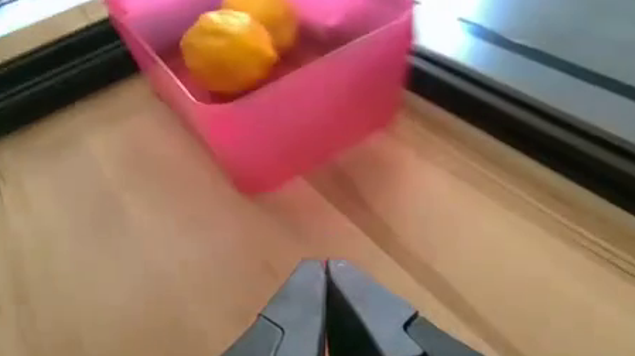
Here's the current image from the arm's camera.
Does the spot at pixel (584, 322) lie farther from the camera than the spot at pixel (248, 232)? (yes/no)
no
what is distance of the spot at pixel (27, 10) to the camera
Answer in metres.
2.521m
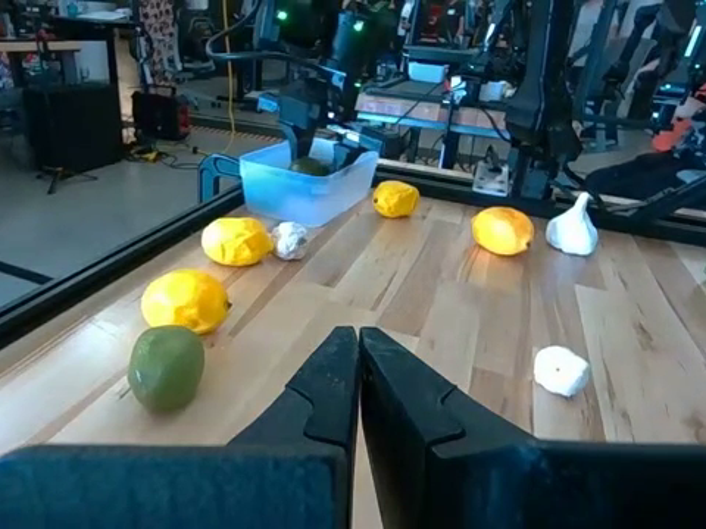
Does the spot at pixel (497, 347) lie farther from the camera than the spot at pixel (364, 250)? (yes/no)
no
what is distance of the spot at pixel (491, 332) to the camera
Answer in metres.
0.414m
